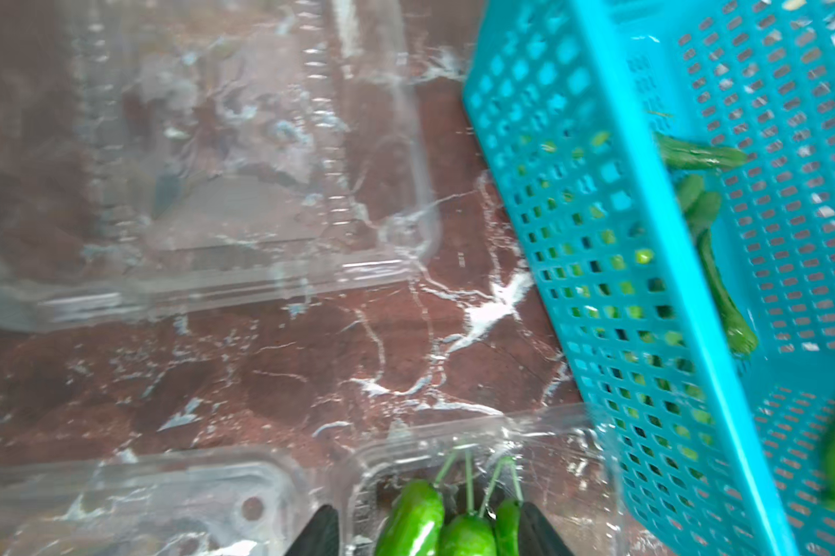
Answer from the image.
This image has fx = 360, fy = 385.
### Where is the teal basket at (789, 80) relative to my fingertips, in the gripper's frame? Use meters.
0.249 meters to the right, 0.113 meters up and 0.222 meters forward

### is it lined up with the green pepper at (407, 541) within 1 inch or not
no

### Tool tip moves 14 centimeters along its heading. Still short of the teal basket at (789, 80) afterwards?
yes

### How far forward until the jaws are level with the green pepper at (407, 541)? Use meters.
0.035 meters

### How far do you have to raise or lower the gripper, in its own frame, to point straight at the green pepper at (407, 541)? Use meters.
0.064 meters down

